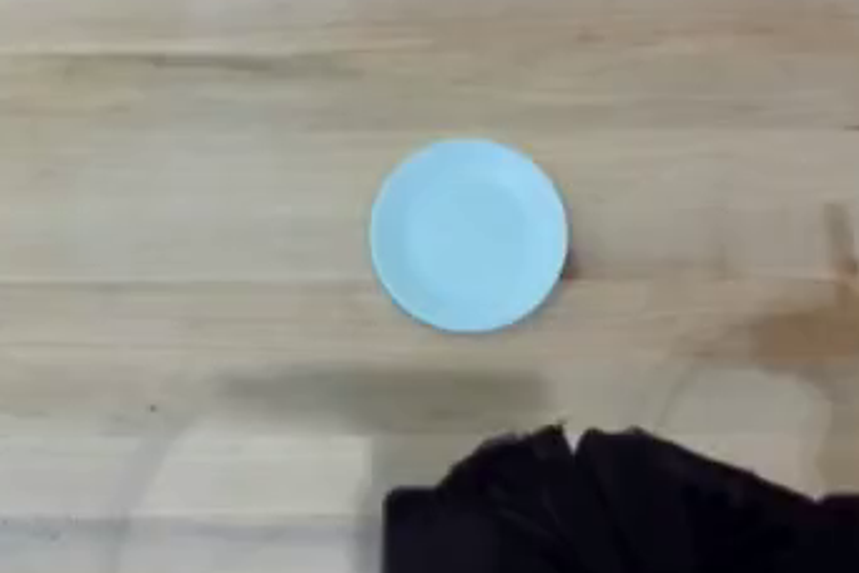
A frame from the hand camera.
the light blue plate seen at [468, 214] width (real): 11 cm
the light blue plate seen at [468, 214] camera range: 54 cm
